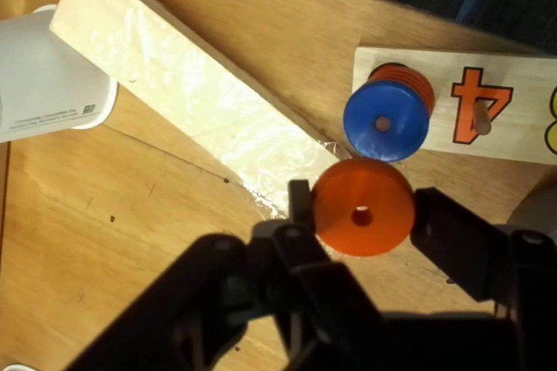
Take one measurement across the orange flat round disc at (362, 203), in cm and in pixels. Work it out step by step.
True size: about 3.4 cm
Endpoints: (358, 157), (368, 256)
Size in the image = sqrt((368 - 358)^2 + (256 - 157)^2) = 100 px
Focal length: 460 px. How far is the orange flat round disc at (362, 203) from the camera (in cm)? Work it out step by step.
Distance = focal length * true size / size in the image = 460 * 3.4 / 100 = 15.6 cm
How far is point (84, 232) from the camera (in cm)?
38.4
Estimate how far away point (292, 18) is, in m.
0.268
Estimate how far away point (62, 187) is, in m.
0.376
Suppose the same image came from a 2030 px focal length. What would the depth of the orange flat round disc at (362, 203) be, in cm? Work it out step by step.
Distance = focal length * true size / size in the image = 2030 * 3.4 / 100 = 69.0 cm
